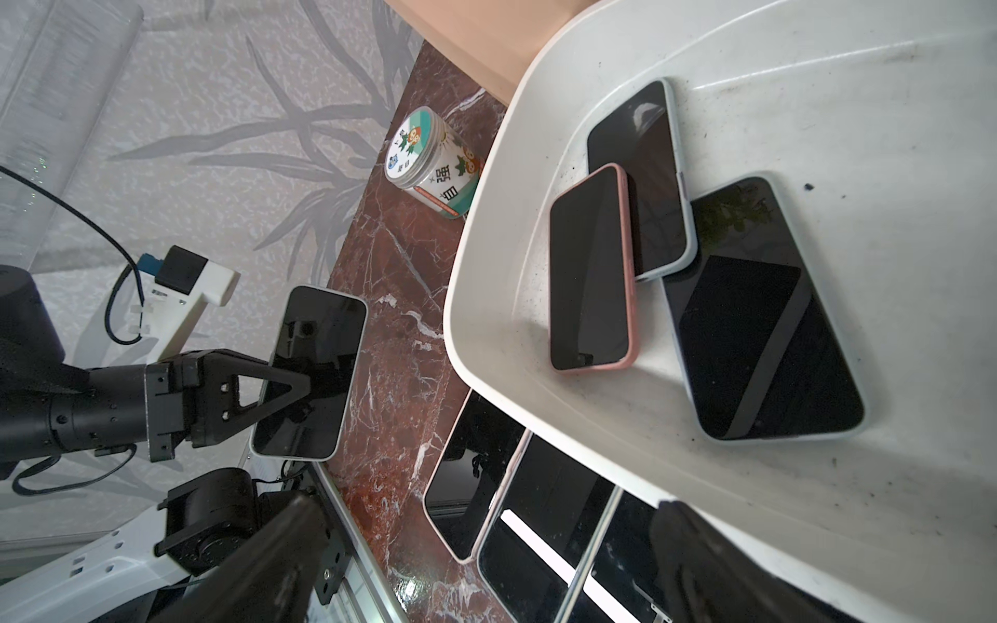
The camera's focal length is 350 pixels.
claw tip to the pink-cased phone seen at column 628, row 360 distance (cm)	16.3
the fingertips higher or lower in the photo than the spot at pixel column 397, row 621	higher
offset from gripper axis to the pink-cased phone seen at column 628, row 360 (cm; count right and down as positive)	9.0, 3.9
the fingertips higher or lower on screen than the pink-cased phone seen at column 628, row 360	lower
